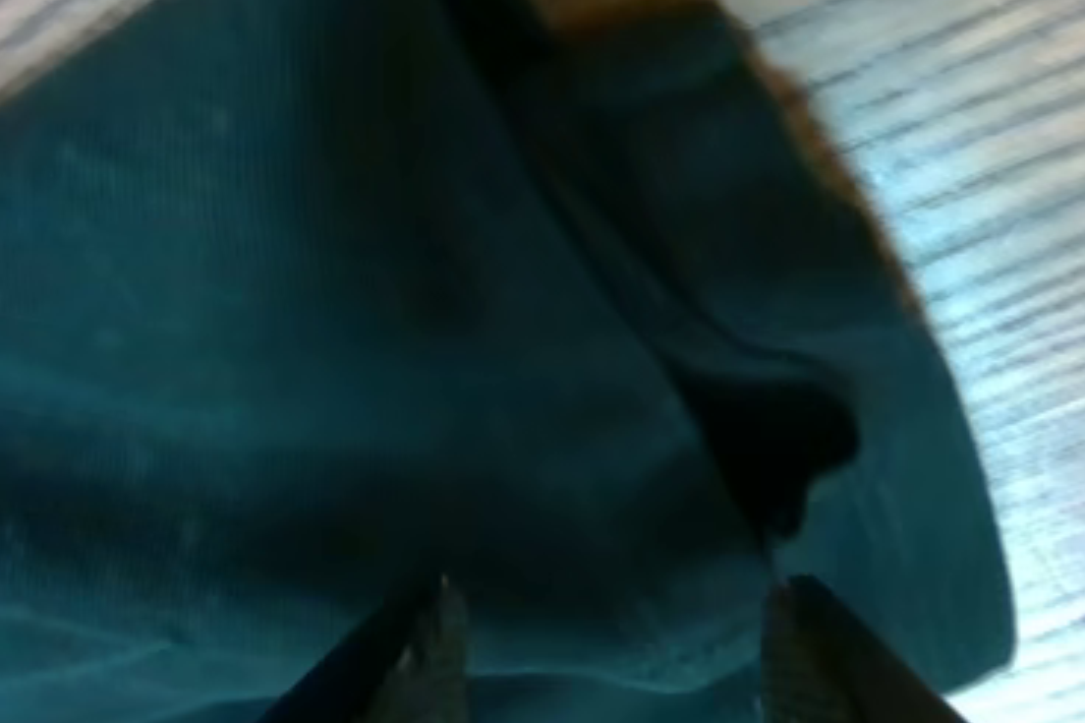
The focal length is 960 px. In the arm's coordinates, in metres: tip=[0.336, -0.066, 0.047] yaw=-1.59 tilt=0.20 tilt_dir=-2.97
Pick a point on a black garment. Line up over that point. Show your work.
Black garment: pixel (378, 296)
Going straight down, the gripper lands at: (599, 343)
Error right in the picture ≈ -0.029 m
Error up in the picture ≈ 0.007 m
Picture right, in the arm's axes = (cos(yaw), sin(yaw)) = (cos(-1.59), sin(-1.59)) = (-0.019, -1.000)
Picture up, in the arm's axes = (-sin(yaw), cos(yaw)) = (1.000, -0.019)
Move = error right × picture right + error up × picture up = -0.029 × (-0.019, -1.000) + 0.007 × (1.000, -0.019) = (0.008, 0.029) m
Target = tip + move = (0.336, -0.066) + (0.008, 0.029) = (0.344, -0.037) m
Distance to move = √(0.008² + 0.029²) = 0.030 m
Lined up already (within 0.02 m)? 0.030 ≥ 0.02, so no
